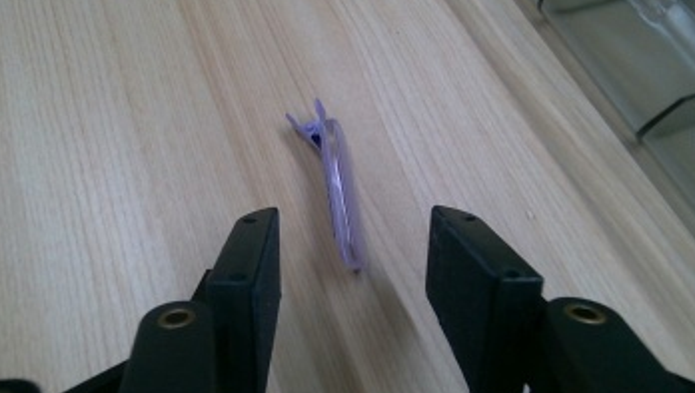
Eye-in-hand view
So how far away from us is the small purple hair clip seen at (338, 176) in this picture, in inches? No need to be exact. Around 5 inches.
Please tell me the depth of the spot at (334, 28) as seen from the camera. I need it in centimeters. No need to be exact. Its depth is about 16 centimeters.
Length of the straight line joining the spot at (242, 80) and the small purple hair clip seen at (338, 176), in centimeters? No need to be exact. About 5 centimeters.
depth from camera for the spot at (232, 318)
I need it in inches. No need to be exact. Roughly 3 inches from the viewpoint.
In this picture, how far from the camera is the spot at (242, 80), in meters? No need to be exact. Approximately 0.14 meters.
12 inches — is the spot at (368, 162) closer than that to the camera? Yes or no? yes
